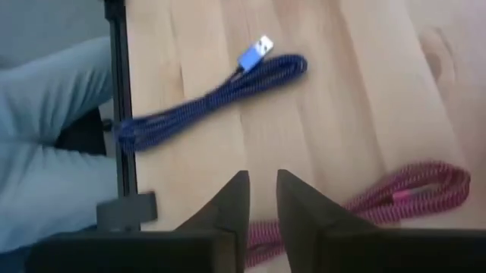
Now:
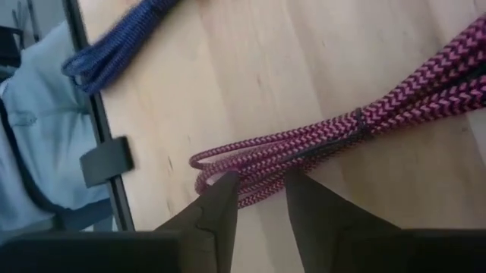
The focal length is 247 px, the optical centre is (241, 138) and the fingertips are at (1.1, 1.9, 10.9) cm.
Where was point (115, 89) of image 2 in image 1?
[150, 152]
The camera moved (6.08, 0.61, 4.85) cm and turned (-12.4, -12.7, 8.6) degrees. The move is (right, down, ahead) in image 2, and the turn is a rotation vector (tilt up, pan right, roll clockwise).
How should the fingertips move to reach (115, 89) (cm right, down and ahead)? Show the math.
In image 1: (150, 152)
Lens distortion: small
Without the rotation = (150, 152) rotated by (12.4, 12.7, -8.6) degrees = (207, 108)
Shift in x = 207 - 115 = 92 px
Pixels from centre = 207 - 241 = -34 px
Depth = (focal length * move right - pixels from centre * move ahead) / shift = (247 * 6.08 - (-34) * 4.85) / 92 = (1501.76 - (-164.9)) / 92 = 1666.66 / 92 = 18.1 cm
Right of the camera = (x - centre x) * depth / focal length = (115 - 241) * 18.1 / 247 = -9.2 cm
Down from the camera = (y - centre y) * depth / focal length = (89 - 138) * 18.1 / 247 = -3.6 cm
Offset = (right, down, depth) - fingertips = (-9.2, -3.6, 18.1) - (1.1, 1.9, 10.9) = (-10.3, -5.5, 7.2) cm
If I closed now, would that point be between the fingertips? no
